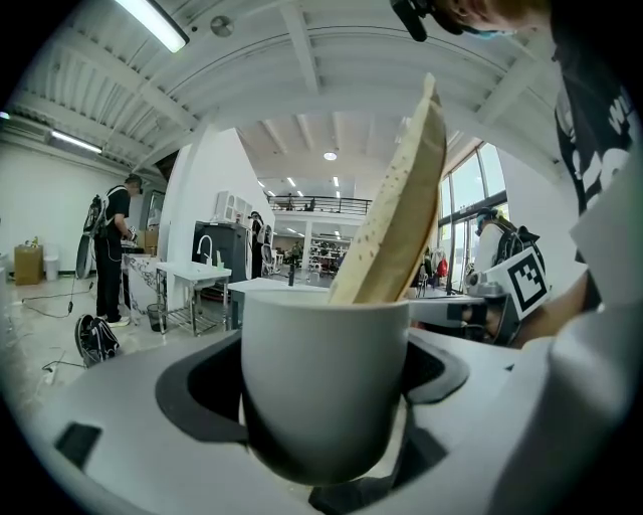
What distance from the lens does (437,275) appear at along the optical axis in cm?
454.1

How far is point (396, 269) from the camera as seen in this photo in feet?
0.232

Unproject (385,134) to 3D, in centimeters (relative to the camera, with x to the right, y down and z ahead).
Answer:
(239.0, -460.5, 452.7)

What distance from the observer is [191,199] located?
4.827 feet

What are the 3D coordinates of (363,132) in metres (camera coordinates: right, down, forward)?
(1.622, -4.856, 4.818)

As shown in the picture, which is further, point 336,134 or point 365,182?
point 365,182

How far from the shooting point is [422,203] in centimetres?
6.6

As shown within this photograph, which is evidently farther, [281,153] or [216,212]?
[281,153]

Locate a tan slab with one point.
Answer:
(397, 200)

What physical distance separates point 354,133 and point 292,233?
520.8cm

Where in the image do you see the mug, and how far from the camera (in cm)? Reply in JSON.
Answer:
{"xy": [325, 382], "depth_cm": 5.2}

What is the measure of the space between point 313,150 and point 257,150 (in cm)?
271.7

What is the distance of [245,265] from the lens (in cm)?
210.7

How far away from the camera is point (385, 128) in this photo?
4233 mm

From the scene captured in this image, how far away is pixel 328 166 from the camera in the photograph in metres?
6.587

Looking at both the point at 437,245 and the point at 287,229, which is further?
the point at 287,229

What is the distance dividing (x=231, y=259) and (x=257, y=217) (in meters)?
1.588

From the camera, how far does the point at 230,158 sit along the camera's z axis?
112.49 inches

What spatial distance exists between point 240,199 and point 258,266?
165.9cm
